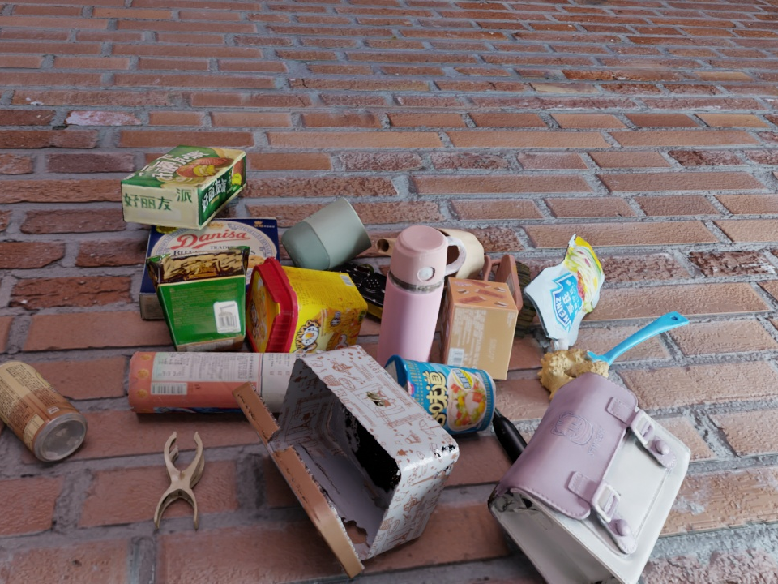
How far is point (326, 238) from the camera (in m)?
1.011
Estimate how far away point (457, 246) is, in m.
0.974
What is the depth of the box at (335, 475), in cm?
71.1
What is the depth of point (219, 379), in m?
0.794
